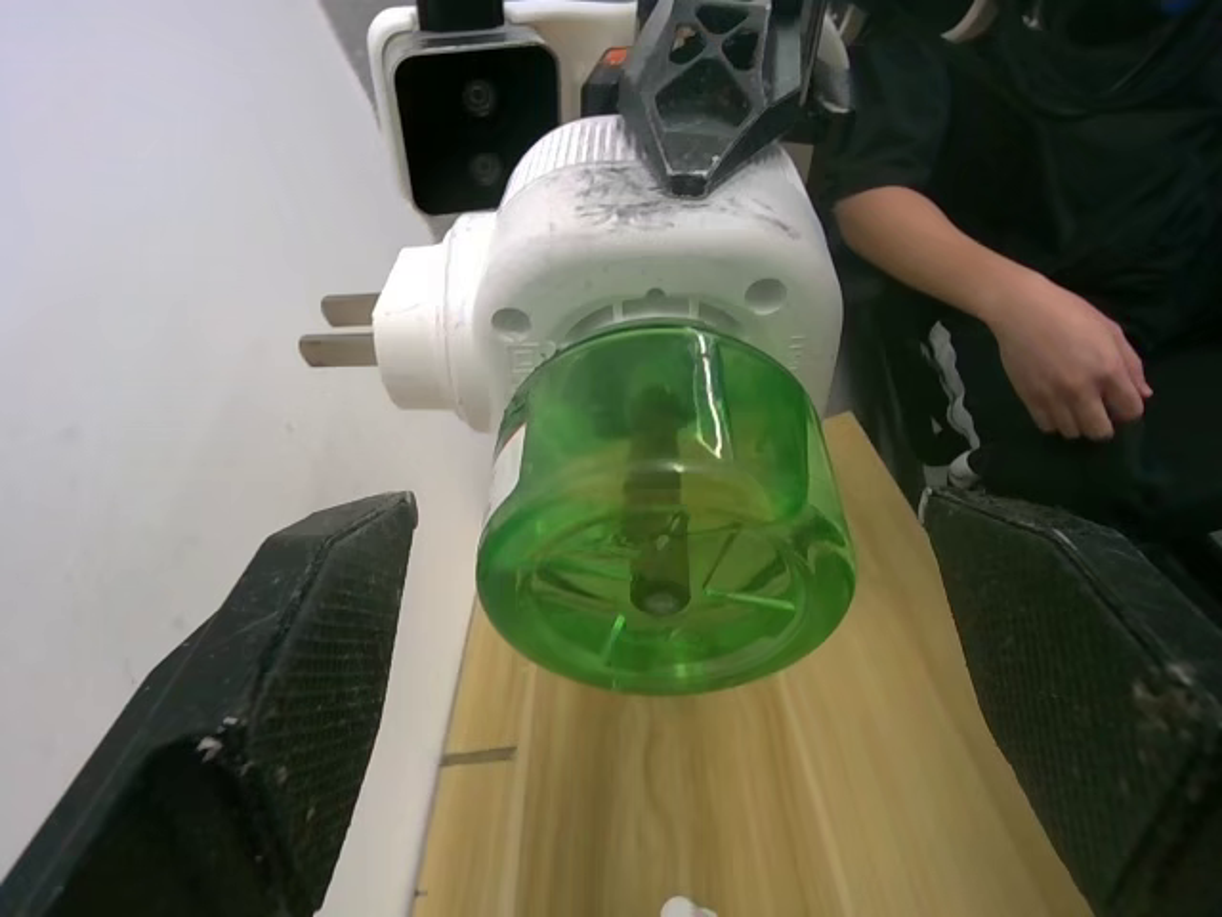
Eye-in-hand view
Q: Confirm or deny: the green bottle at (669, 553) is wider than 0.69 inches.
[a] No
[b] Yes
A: [b]
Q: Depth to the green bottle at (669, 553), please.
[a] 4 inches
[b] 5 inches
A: [a]
